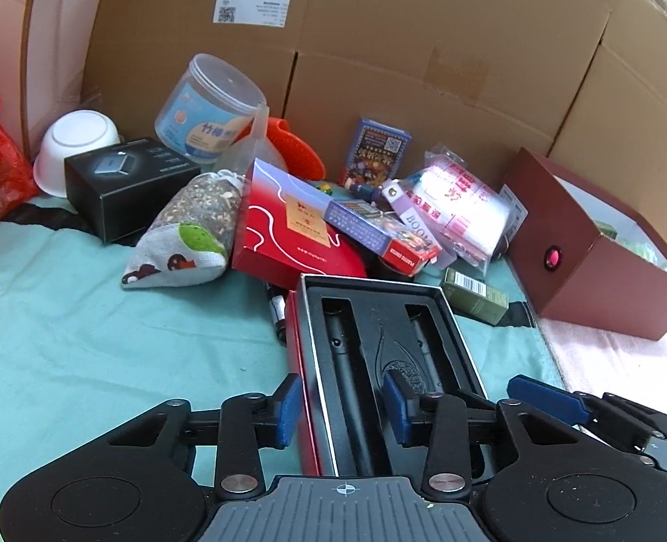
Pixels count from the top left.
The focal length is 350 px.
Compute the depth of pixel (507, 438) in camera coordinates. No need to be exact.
roughly 7 centimetres
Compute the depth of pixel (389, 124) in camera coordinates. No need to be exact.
roughly 38 centimetres
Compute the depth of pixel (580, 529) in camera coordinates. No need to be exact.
roughly 4 centimetres
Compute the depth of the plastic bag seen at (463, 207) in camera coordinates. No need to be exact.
roughly 31 centimetres
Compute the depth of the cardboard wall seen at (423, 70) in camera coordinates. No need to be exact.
roughly 34 centimetres
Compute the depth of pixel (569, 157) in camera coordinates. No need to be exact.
roughly 38 centimetres
